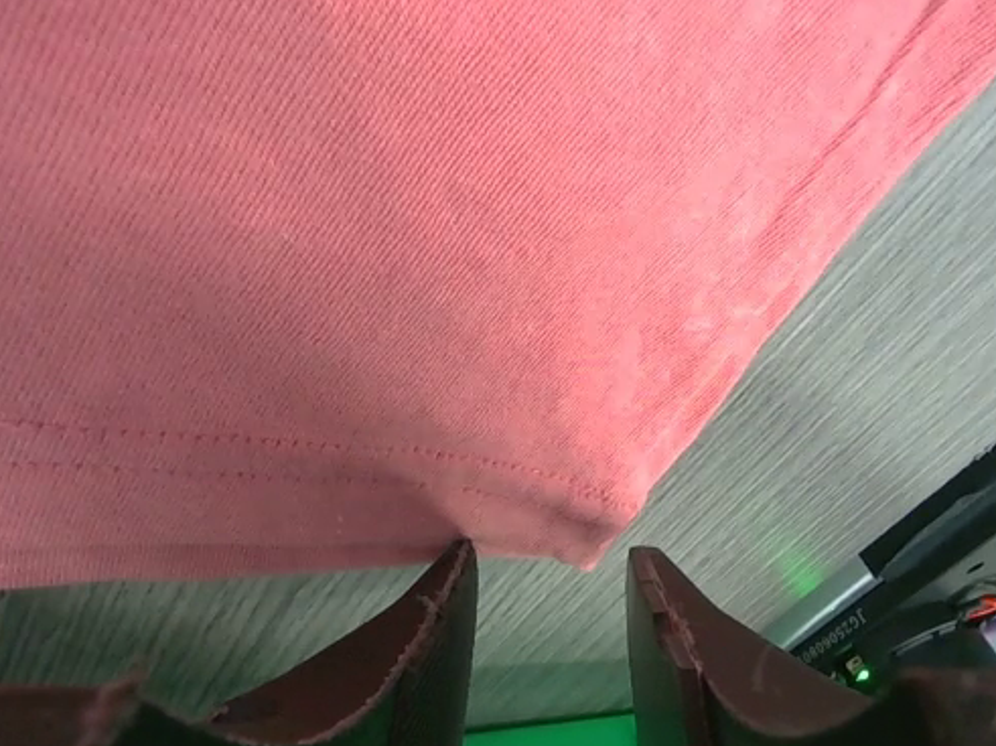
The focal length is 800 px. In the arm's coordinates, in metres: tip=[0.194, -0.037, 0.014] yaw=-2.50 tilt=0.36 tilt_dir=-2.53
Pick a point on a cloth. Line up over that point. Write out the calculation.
Cloth: at (325, 264)
Spot straight below the gripper: (545, 530)
Gap right in the picture ≈ -0.027 m
Gap up in the picture ≈ 0.070 m
Picture right, in the arm's axes = (cos(yaw), sin(yaw)) = (cos(-2.50), sin(-2.50)) = (-0.801, -0.598)
Picture up, in the arm's axes = (-sin(yaw), cos(yaw)) = (0.598, -0.801)
Move = gap right · picture right + gap up · picture up = -0.027 · (-0.801, -0.598) + 0.070 · (0.598, -0.801) = (0.063, -0.040) m
Target = tip + move = (0.194, -0.037) + (0.063, -0.040) = (0.257, -0.077) m
Distance to move = √(0.063² + (-0.040)²) = 0.075 m
Lined up to begin with (within 0.02 m)? 0.075 ≥ 0.02, so no
